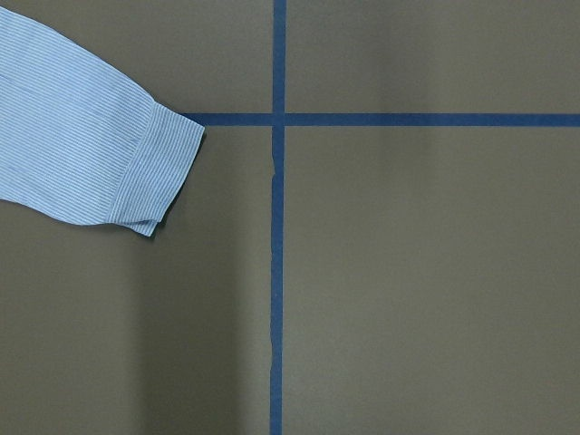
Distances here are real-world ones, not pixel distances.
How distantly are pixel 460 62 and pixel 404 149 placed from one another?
0.080 metres

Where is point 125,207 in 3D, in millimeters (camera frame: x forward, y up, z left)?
(332, 7, 131)

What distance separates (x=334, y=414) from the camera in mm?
346

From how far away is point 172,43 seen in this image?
334mm

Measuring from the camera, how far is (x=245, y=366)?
346mm

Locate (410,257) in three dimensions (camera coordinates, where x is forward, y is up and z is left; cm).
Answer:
(33.8, -3.4, -9.6)

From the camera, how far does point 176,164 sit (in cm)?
33.8

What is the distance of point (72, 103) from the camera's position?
0.334 meters

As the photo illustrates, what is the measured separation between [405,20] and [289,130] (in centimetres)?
12.5

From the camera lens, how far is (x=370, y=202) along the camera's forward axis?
0.337 m

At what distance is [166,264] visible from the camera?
0.343 meters

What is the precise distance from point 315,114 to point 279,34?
69mm

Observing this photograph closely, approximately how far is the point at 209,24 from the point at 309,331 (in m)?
0.260

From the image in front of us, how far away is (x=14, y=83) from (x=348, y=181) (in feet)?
0.932

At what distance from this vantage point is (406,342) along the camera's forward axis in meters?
0.342

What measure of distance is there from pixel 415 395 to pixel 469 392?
4.4 centimetres

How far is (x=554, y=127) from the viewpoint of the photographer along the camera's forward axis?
33.0 centimetres

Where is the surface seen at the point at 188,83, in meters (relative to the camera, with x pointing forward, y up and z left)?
(0.336, 0.106, 0.082)
